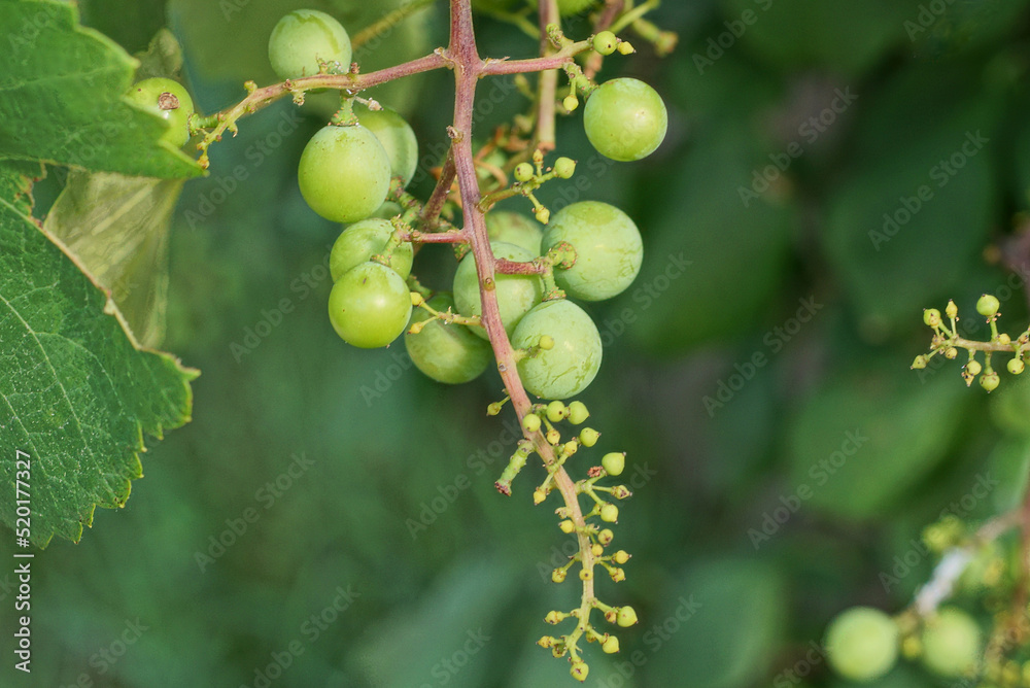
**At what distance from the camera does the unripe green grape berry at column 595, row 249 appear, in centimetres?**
18.0

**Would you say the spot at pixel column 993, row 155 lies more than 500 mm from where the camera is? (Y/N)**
N

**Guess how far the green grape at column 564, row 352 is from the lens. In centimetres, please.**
16.8

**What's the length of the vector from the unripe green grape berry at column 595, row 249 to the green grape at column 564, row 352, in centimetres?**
1.9

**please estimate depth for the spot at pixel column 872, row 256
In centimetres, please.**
26.8

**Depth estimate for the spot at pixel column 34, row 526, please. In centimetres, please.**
17.5

